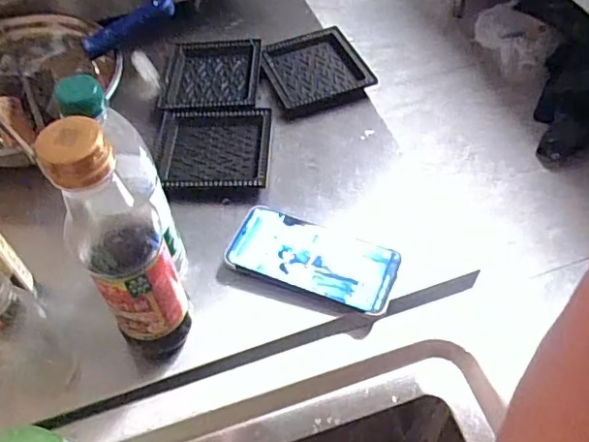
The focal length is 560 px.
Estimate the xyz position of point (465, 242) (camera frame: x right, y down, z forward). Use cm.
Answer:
(52.5, 6.7, 173.1)

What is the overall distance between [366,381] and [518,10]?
6.782 feet

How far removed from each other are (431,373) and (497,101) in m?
1.805

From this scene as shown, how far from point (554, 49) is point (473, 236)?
85.2 cm

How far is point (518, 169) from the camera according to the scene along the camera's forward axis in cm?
192.1

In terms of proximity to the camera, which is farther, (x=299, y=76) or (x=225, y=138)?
(x=299, y=76)

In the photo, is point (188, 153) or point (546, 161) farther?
point (546, 161)

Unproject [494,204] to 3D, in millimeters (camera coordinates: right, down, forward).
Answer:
(651, -55, 1836)

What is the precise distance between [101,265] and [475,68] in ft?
6.910

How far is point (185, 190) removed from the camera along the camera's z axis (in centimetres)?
64.4

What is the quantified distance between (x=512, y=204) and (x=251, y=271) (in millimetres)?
1473

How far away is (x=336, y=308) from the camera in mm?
544

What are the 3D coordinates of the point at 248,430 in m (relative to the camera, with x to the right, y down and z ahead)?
(-0.041, 0.186, 0.499)

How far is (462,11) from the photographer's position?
2531mm

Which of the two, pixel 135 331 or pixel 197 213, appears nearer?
pixel 135 331

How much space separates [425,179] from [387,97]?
418 mm

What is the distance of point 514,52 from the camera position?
6.904 feet

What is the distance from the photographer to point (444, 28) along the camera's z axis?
8.118 feet

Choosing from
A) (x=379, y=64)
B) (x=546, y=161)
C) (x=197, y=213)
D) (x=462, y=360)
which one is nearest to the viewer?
(x=462, y=360)

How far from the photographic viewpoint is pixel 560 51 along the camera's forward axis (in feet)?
6.771

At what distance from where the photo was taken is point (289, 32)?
94.1cm

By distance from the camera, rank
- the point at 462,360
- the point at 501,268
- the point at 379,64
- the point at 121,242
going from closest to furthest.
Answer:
the point at 121,242
the point at 462,360
the point at 501,268
the point at 379,64

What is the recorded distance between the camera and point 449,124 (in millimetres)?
2059
